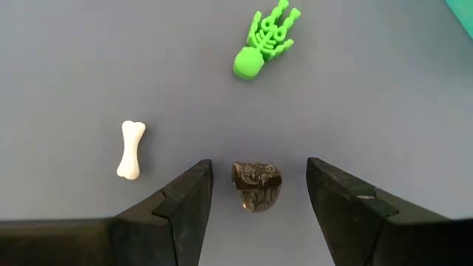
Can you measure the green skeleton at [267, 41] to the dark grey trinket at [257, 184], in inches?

2.3 inches

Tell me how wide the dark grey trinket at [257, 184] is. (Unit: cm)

1.9 centimeters

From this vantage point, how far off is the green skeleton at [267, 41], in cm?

9.5 centimeters

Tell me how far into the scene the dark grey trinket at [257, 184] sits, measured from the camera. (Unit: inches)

3.9 inches

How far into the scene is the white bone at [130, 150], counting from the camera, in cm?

10.2 centimeters

